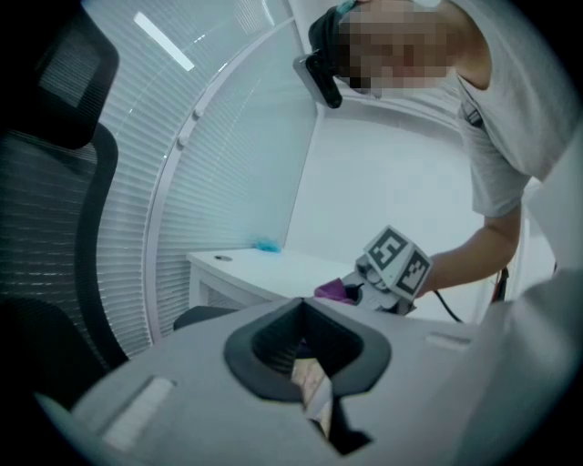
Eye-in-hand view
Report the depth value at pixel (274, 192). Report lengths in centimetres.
95.5 centimetres.

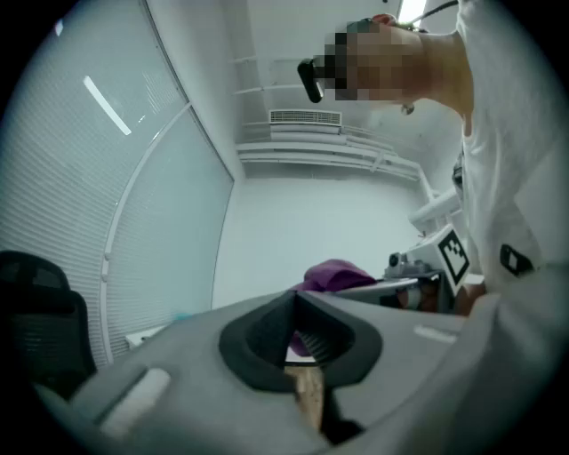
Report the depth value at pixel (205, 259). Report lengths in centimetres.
123.3 centimetres.

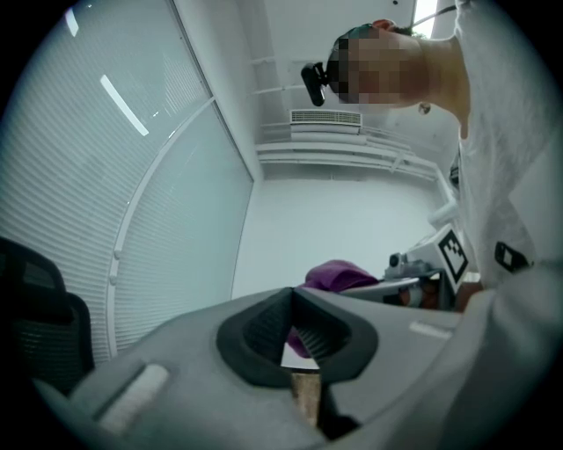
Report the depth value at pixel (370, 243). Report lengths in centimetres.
141.7 centimetres.

